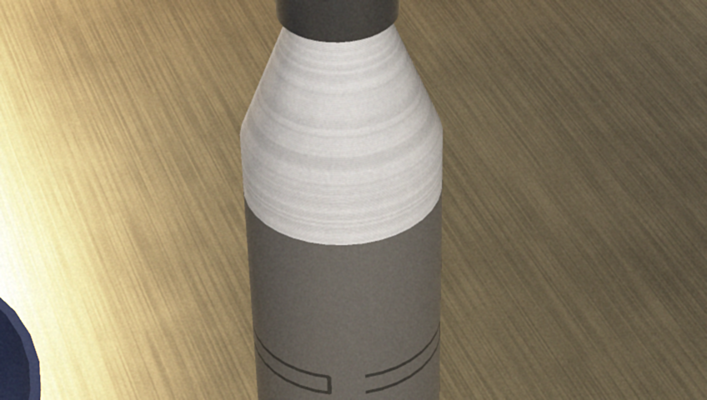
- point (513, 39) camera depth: 70.5 centimeters
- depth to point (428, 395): 50.3 centimeters
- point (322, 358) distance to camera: 47.9 centimeters
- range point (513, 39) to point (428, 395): 23.6 centimeters
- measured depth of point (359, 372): 48.1 centimeters
